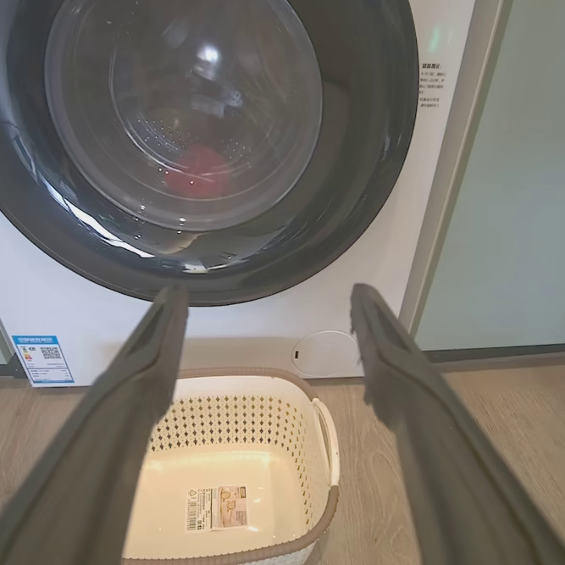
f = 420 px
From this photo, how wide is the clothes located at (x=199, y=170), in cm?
about 7 cm
